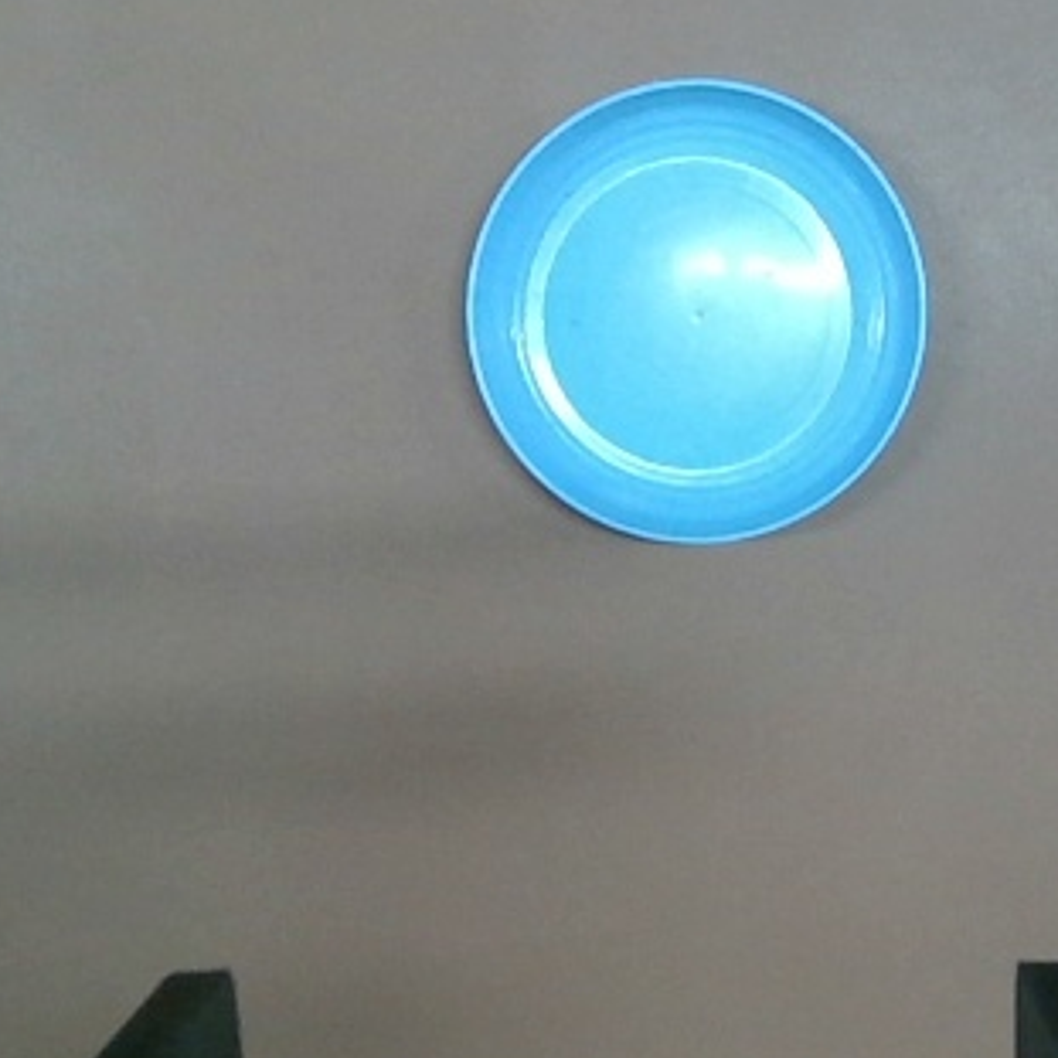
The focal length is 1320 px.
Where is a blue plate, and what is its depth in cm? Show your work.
Location: (695, 290)
Opposite edges: (695, 83), (695, 542)
Size in the image = 542 − 83 = 459 px
Real size ≈ 19.7 cm
Distance from the camera = focal length × real size ÷ size in the image = 1320 × 19.7 ÷ 459 = 56.7 cm
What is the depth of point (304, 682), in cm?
60.8
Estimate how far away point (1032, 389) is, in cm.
59.1
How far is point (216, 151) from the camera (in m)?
0.581
